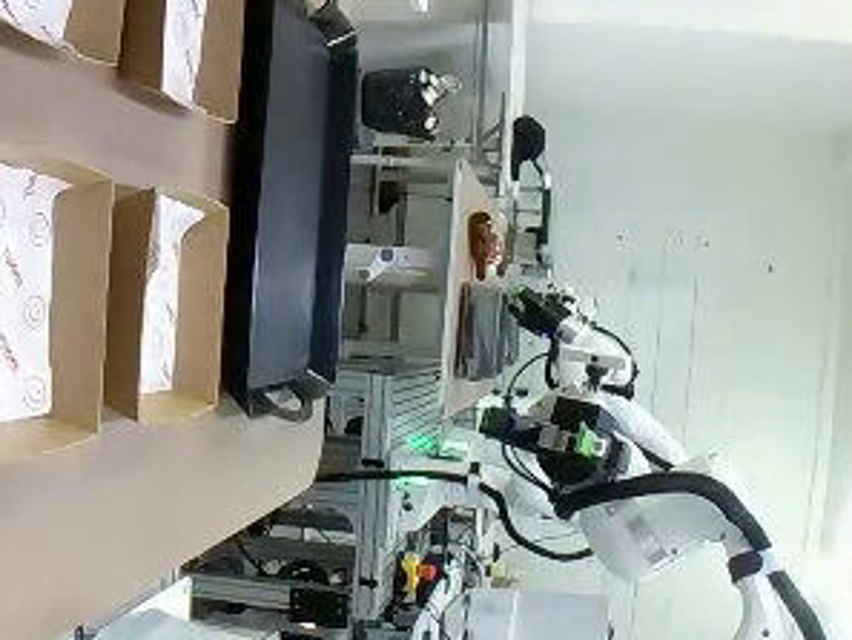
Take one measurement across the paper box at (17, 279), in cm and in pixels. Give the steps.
Physical size ≈ 15.6 cm
Opposite edges: (6, 459), (25, 150)
Size in the image = √((25 − 6)² + (459 − 150)²) = 310 px
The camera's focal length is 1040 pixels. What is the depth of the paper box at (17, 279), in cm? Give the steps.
Depth = focal length × physical size / size in the image = 1040 × 15.6 / 310 = 52.3 cm
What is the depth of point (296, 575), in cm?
270.6
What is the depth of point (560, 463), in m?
1.056
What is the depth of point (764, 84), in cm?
459.3
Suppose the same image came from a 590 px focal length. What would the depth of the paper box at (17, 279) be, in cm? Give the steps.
Depth = focal length × physical size / size in the image = 590 × 15.6 / 310 = 29.7 cm
